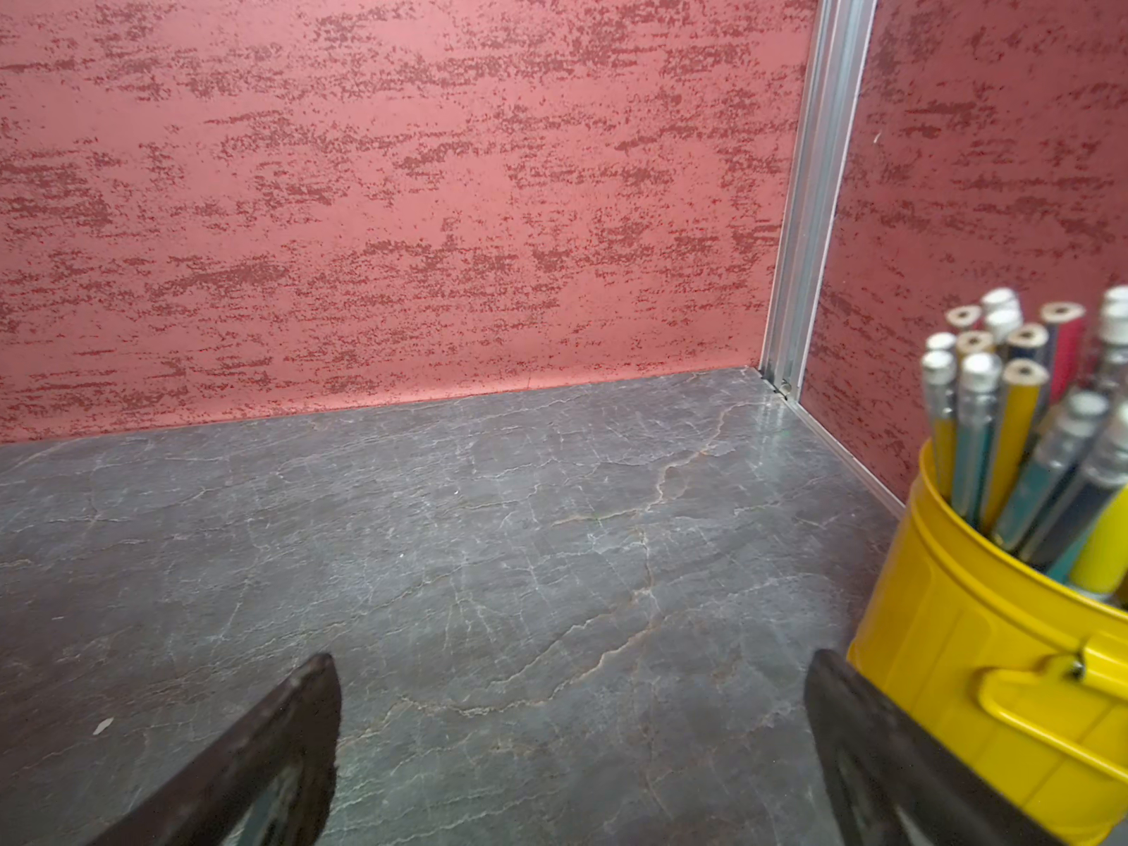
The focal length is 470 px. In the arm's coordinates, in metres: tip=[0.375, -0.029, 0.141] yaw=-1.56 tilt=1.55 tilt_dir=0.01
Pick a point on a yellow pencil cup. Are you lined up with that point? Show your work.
Yellow pencil cup: at (1038, 660)
Where the gripper would land if it went straight down: below the picture
Error right in the picture ~ 0.127 m
Error up in the picture ~ 0.026 m
Picture right, in the arm's axes = (cos(yaw), sin(yaw)) = (cos(-1.56), sin(-1.56)) = (0.011, -1.000)
Picture up, in the arm's axes = (-sin(yaw), cos(yaw)) = (1.000, 0.011)
Move = error right * picture right + error up * picture up = 0.127 * (0.011, -1.000) + 0.026 * (1.000, 0.011) = (0.027, -0.127) m
Target = tip + move = (0.375, -0.029) + (0.027, -0.127) = (0.402, -0.156) m
Length of the move = sqrt(0.027**2 + (-0.127)**2) = 0.130 m
Lined up (within 0.02 m)? 0.130 >= 0.02, so no
